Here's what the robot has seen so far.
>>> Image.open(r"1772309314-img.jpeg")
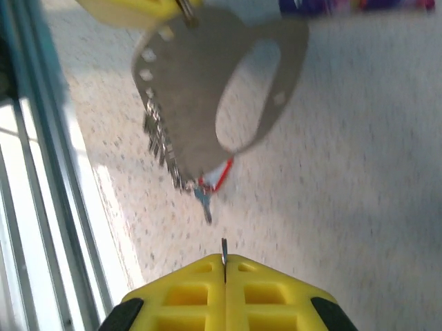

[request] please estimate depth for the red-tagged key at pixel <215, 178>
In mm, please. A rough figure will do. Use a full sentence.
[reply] The range from the camera to the red-tagged key at pixel <215, 178> is 266 mm.
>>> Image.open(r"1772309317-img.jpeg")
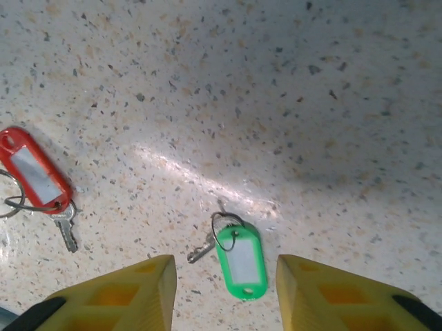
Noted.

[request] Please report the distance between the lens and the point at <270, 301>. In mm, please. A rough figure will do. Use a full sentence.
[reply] The point at <270, 301> lies at roughly 147 mm from the camera.
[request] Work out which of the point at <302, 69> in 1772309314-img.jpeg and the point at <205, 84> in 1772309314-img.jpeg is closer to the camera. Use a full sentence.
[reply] Of the point at <302, 69> in 1772309314-img.jpeg and the point at <205, 84> in 1772309314-img.jpeg, the lower depth value goes to the point at <205, 84> in 1772309314-img.jpeg.
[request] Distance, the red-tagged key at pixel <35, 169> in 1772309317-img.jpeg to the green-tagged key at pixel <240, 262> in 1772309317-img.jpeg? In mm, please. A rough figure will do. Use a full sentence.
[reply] From the red-tagged key at pixel <35, 169> in 1772309317-img.jpeg to the green-tagged key at pixel <240, 262> in 1772309317-img.jpeg it is 118 mm.
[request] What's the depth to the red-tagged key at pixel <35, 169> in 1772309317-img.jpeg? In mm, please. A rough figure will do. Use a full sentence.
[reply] The depth at the red-tagged key at pixel <35, 169> in 1772309317-img.jpeg is 140 mm.
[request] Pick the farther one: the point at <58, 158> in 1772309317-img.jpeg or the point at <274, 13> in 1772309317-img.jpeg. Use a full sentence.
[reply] Depth comparison of the point at <58, 158> in 1772309317-img.jpeg and the point at <274, 13> in 1772309317-img.jpeg: the farther is the point at <58, 158> in 1772309317-img.jpeg.
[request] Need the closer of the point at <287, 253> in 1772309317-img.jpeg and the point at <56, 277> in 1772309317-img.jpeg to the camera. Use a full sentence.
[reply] Of the point at <287, 253> in 1772309317-img.jpeg and the point at <56, 277> in 1772309317-img.jpeg, the camera is closer to the point at <287, 253> in 1772309317-img.jpeg.
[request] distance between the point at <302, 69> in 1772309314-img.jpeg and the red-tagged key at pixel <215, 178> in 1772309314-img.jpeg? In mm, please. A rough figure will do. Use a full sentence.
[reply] Between the point at <302, 69> in 1772309314-img.jpeg and the red-tagged key at pixel <215, 178> in 1772309314-img.jpeg, the distance is 153 mm.
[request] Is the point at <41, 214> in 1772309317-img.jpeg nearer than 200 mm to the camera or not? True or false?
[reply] True.
